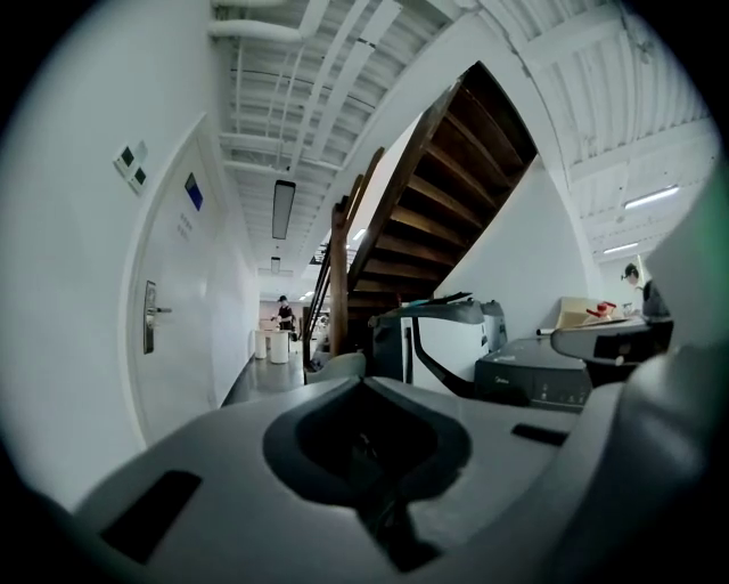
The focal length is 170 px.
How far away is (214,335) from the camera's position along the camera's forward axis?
1386 mm

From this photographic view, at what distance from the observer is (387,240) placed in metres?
1.50

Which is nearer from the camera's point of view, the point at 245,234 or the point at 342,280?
the point at 342,280

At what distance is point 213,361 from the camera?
1299 millimetres

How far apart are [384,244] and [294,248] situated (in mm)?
2641

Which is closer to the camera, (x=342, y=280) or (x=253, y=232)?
(x=342, y=280)

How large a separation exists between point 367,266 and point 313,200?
1.30m

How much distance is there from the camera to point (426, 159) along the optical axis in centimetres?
98.8

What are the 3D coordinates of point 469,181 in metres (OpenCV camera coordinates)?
(0.921, -0.948, 1.170)

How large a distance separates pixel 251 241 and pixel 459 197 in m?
3.48

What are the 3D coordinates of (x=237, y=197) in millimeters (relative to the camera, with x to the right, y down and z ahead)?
(-1535, -1177, 1689)

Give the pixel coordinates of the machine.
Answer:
(535, 379)

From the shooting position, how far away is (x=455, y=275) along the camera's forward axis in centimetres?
199.0

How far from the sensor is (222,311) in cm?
164.5

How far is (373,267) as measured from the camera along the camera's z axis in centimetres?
165.1

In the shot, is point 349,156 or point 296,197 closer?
point 349,156

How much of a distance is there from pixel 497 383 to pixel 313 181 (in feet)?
7.54

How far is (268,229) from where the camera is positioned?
2.66 metres
